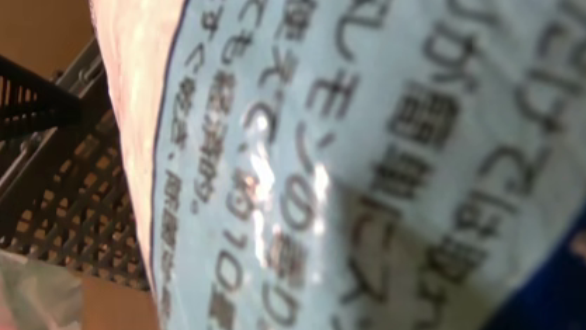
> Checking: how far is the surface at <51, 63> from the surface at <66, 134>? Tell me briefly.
About 38.0 centimeters.
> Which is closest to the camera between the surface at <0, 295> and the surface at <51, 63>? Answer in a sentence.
The nearer one is the surface at <51, 63>.
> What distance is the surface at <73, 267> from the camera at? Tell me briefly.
52.8 centimeters.
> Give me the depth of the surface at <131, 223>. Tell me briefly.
Estimated at 53.4 centimeters.
